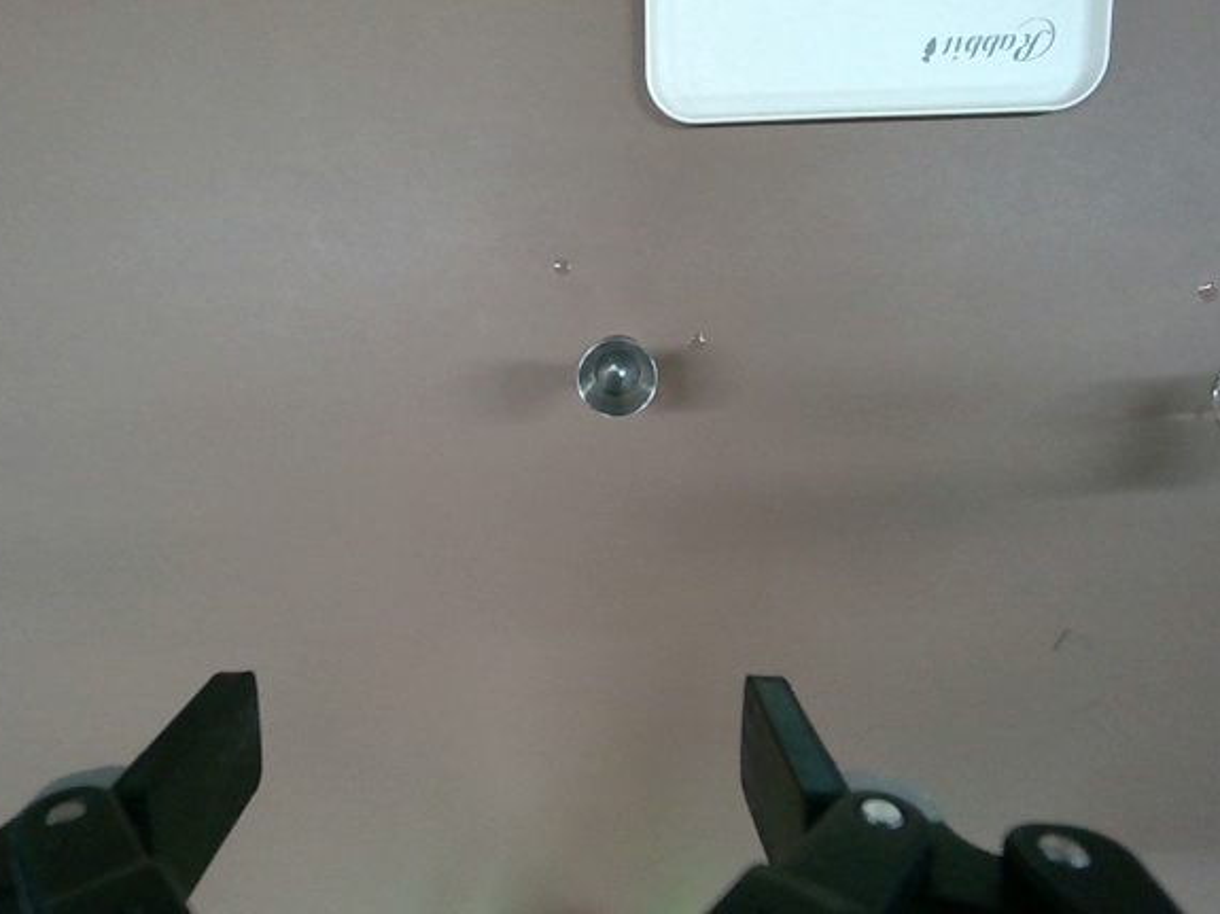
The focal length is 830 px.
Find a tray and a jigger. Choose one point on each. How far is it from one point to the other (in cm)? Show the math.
Tray: at (879, 9), depth ~ 56.0 cm
Jigger: at (616, 378), depth ~ 59.4 cm
Difference in the image plane ~ 30.9 cm
Depth difference = 59.4 - 56.0 = 3.4 cm
Distance = sqrt(difference in the image plane**2 + depth difference**2) = sqrt(30.9**2 + 3.4**2) = 31.1 cm
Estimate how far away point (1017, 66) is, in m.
0.559
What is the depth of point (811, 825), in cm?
11.3
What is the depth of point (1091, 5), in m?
0.551
